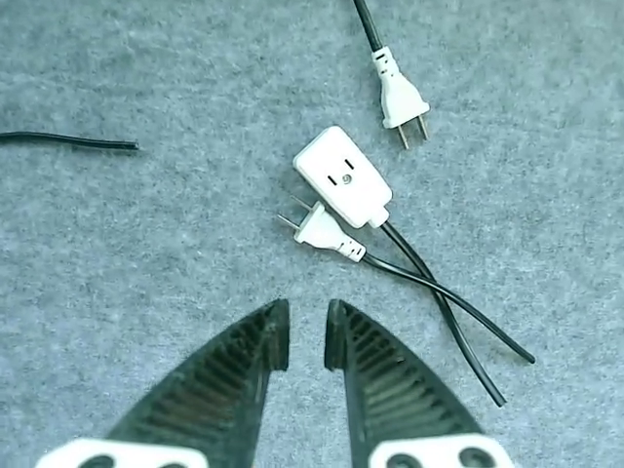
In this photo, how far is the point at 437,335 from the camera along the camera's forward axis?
265mm

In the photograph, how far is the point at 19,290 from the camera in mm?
232

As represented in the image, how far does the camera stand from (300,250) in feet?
0.810

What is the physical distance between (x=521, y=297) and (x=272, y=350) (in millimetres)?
204

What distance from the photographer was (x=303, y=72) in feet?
0.766

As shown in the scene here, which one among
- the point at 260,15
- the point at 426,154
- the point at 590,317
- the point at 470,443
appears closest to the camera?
the point at 470,443

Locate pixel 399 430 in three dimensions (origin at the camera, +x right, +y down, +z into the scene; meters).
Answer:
(0.014, 0.036, 0.081)

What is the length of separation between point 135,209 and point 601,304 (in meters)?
0.281

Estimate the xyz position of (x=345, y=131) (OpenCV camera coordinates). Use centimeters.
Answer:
(1.2, -5.7, 24.1)

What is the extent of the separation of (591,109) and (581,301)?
0.115 meters

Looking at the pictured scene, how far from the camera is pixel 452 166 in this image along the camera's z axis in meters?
0.251

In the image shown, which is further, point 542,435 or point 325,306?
point 542,435

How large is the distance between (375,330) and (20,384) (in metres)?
0.225

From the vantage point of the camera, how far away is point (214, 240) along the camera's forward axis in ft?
0.784

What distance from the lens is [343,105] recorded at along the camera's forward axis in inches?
9.40

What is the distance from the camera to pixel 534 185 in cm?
25.9

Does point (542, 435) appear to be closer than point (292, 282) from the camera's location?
No
